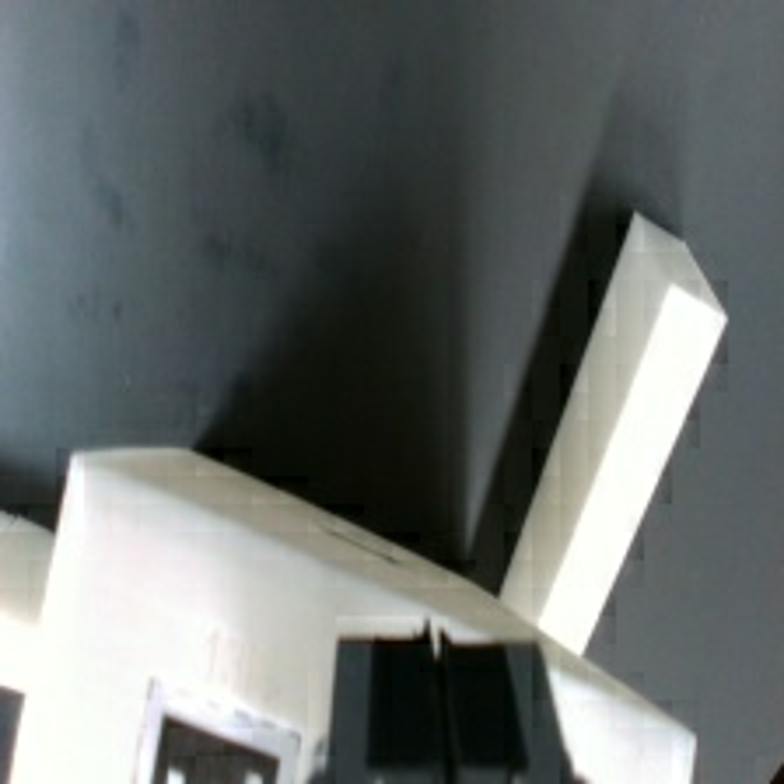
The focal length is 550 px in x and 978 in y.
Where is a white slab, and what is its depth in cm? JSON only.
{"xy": [659, 323], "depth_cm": 16.9}
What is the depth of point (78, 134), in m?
0.179
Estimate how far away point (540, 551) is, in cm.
21.3
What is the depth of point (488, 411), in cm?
21.4
